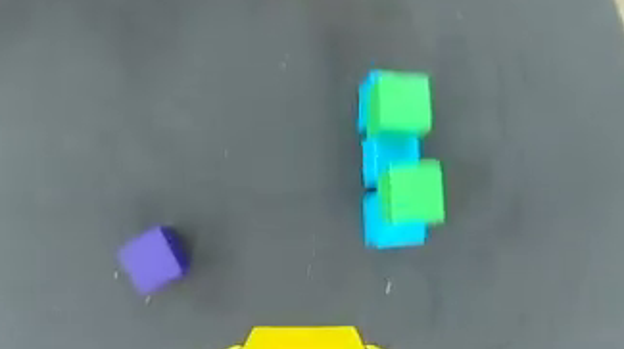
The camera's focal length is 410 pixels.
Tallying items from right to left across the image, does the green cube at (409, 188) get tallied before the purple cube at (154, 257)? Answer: Yes
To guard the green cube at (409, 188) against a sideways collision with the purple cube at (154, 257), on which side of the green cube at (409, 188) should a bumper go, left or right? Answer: Left
